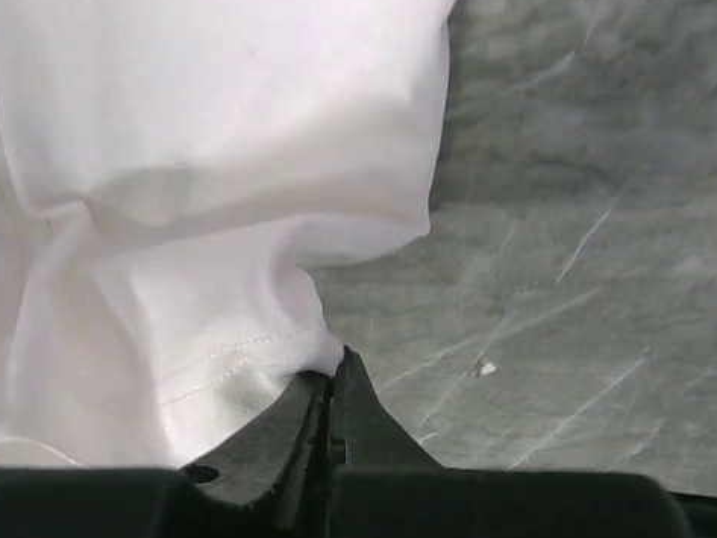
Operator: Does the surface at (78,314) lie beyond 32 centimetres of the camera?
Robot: Nope.
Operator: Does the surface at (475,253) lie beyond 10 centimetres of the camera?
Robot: Yep.
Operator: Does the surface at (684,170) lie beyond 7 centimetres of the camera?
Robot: Yep.
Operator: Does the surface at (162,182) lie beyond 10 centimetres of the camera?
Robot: Yep.
